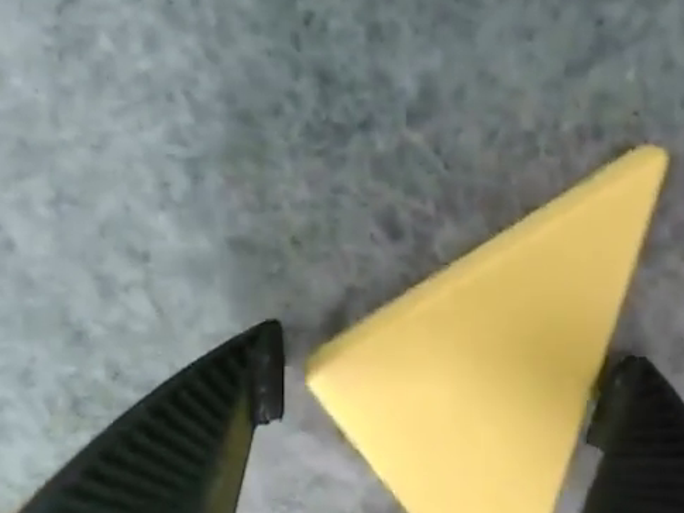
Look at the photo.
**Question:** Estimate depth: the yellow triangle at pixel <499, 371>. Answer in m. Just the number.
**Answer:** 0.128

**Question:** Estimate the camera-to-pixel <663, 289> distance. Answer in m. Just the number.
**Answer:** 0.124

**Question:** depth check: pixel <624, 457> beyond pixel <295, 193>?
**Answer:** nope

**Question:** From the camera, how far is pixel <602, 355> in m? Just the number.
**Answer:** 0.126

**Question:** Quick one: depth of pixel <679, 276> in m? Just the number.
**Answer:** 0.123

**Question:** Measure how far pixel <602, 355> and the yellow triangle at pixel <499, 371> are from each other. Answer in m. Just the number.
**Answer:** 0.019

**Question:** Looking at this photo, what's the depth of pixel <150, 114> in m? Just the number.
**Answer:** 0.122

